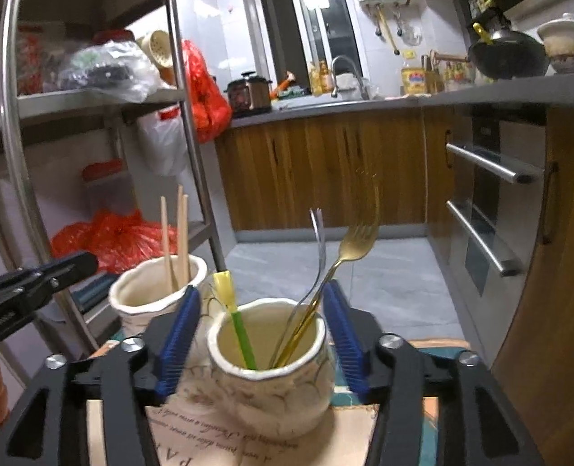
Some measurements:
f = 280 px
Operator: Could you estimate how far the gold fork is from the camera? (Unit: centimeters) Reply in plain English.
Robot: 18.4 centimeters, roughly.
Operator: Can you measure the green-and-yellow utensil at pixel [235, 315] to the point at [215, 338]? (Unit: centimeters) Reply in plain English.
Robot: Around 2.5 centimeters.
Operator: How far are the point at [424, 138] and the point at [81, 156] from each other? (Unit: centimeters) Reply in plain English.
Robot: About 153.8 centimeters apart.
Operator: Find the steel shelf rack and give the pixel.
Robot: [36, 111]
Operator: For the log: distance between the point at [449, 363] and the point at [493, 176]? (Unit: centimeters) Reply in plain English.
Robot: Roughly 71.3 centimeters in a straight line.
